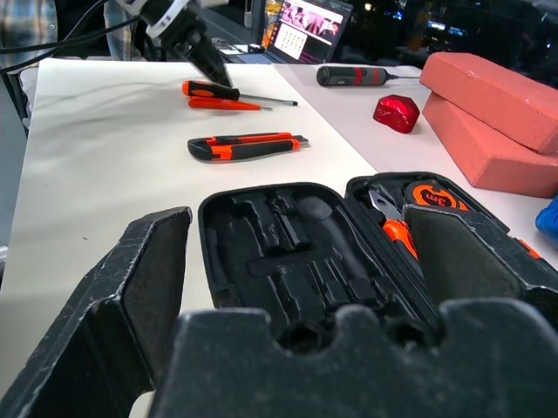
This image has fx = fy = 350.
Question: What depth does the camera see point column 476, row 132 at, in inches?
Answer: 17.3 in.

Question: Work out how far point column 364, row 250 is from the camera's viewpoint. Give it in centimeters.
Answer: I'd say 28.2 cm.

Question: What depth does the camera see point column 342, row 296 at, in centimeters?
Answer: About 24.3 cm.

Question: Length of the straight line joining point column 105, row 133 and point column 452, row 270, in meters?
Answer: About 0.402 m.

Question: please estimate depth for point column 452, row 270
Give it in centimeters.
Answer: Maybe 7.7 cm.

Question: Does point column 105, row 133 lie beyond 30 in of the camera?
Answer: No

